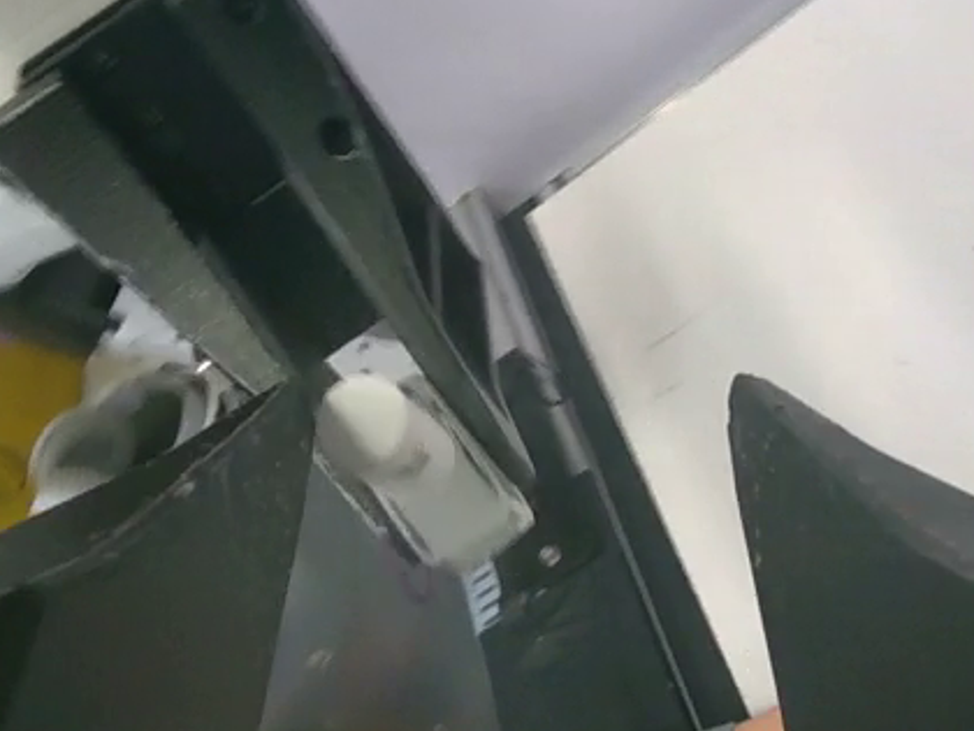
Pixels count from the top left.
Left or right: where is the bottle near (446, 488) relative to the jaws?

left

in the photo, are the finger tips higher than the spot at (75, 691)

yes

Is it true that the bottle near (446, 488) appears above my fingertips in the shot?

no

